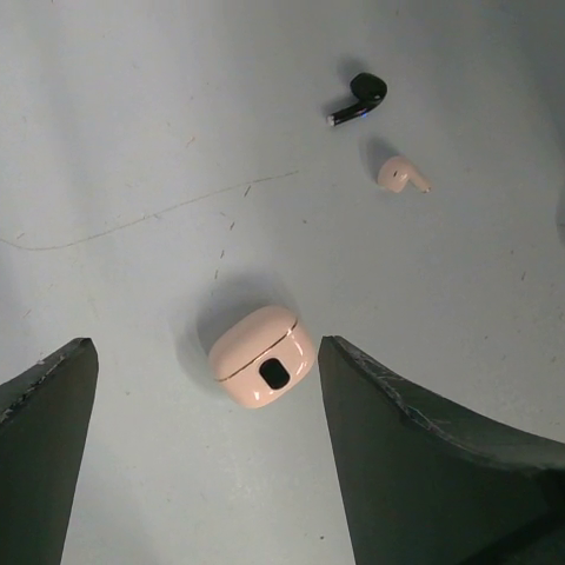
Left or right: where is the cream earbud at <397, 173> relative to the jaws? right
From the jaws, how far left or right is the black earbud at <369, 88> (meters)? 0.08 to the right
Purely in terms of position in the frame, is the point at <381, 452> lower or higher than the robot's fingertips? lower
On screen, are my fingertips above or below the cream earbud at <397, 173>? below
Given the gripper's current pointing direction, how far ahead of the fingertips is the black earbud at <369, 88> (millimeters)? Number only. 152
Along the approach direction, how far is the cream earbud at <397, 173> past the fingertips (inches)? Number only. 5
